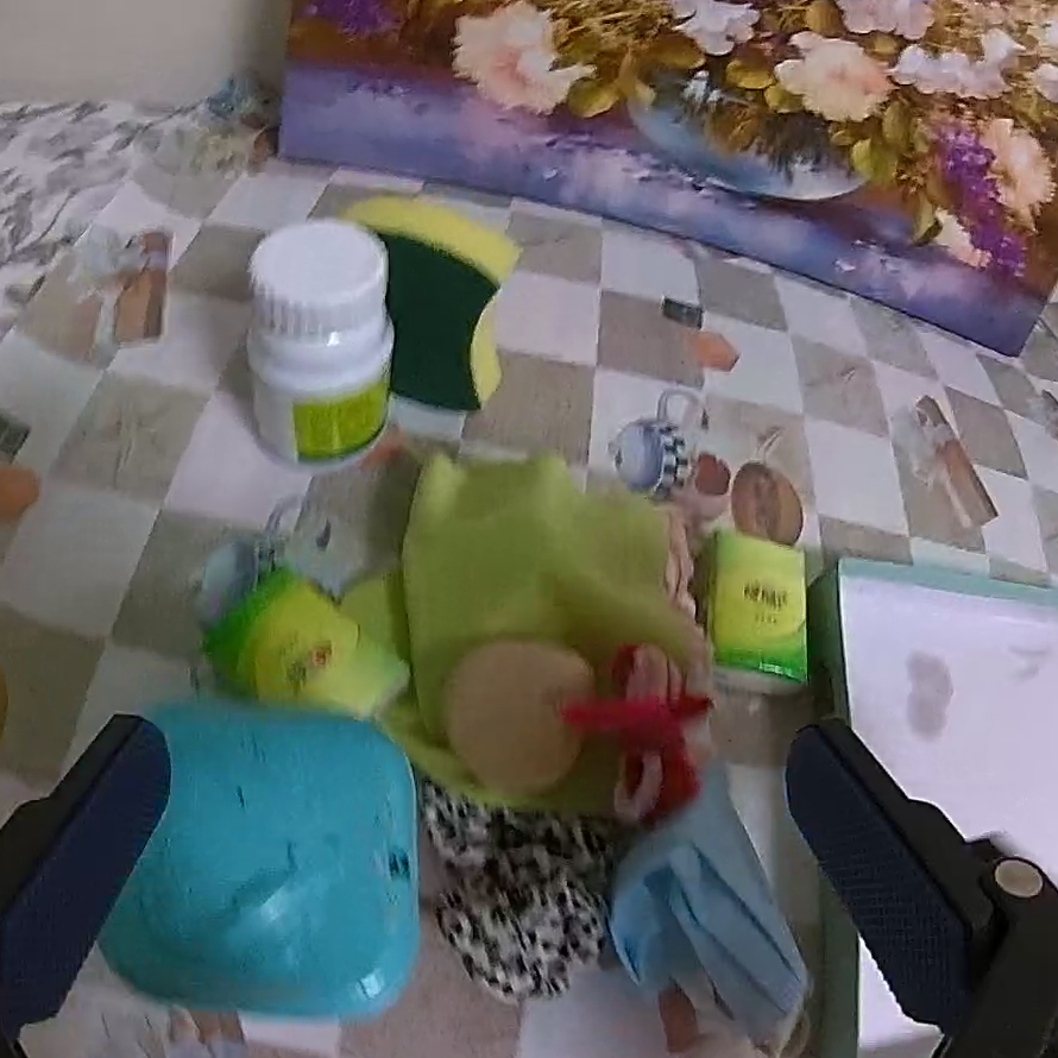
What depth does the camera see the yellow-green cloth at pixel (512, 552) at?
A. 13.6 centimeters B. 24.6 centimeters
B
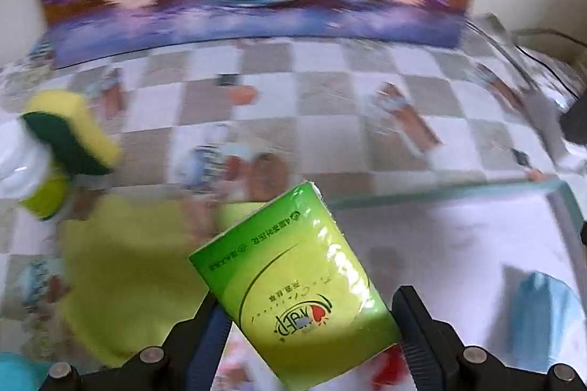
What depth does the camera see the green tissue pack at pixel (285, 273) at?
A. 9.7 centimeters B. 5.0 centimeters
A
